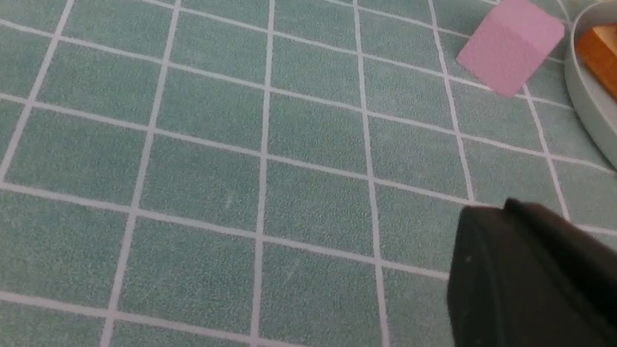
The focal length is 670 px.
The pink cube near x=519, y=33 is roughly 34mm across.
